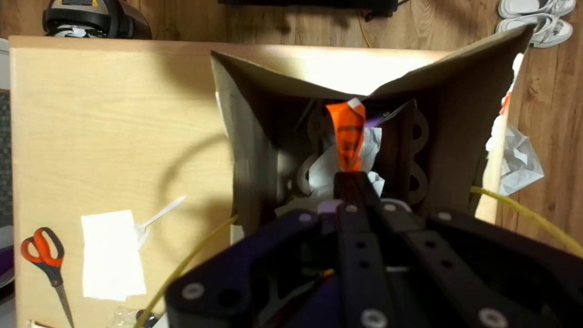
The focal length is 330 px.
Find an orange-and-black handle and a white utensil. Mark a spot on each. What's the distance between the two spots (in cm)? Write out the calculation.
Orange-and-black handle: pixel (49, 263), depth ~ 66.0 cm
White utensil: pixel (142, 233), depth ~ 64.0 cm
Offset across the image ~ 20.3 cm
Depth offset = 66.0 - 64.0 = 2.0 cm
Straight-line distance = sqrt(offset across the image**2 + depth offset**2) = sqrt(20.3**2 + 2.0**2) = 20.4 cm
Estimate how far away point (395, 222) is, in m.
0.119
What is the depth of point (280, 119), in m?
0.541
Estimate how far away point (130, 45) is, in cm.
60.2
